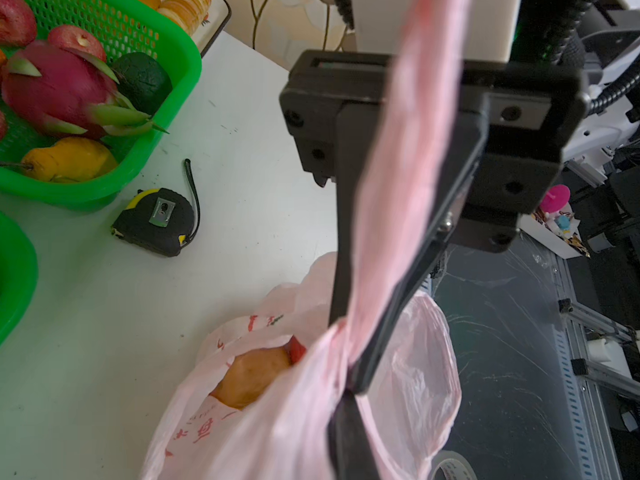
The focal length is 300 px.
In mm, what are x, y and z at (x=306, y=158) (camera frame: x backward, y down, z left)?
(-139, -35, 6)

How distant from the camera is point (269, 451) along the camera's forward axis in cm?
7.0

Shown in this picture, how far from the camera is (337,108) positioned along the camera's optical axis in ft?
0.338

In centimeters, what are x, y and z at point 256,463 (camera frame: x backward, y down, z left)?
(-7.0, 4.8, 1.5)

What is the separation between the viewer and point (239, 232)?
416mm

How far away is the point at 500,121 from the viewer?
0.315ft

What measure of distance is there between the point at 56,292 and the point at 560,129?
0.414 meters

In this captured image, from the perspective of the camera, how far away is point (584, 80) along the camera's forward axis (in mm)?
86

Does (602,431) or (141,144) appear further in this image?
(602,431)

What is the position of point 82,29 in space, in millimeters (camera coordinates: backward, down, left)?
(-392, -251, 302)

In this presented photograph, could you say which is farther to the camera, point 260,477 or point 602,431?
point 602,431

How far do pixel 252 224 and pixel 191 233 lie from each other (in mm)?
83

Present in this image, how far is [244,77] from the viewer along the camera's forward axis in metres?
0.532

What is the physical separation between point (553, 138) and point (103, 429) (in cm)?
39.0

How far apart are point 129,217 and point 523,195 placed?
0.365 m

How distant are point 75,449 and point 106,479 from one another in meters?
0.037

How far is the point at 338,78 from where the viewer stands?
10.4 centimetres

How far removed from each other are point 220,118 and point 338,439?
491 millimetres

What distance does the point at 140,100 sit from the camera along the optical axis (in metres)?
0.381

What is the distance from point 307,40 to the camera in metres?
0.604

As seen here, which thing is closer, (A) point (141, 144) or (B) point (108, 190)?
(B) point (108, 190)

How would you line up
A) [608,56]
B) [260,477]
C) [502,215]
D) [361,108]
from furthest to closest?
[608,56] > [502,215] > [361,108] > [260,477]

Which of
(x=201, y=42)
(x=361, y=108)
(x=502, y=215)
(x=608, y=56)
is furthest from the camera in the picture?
(x=201, y=42)
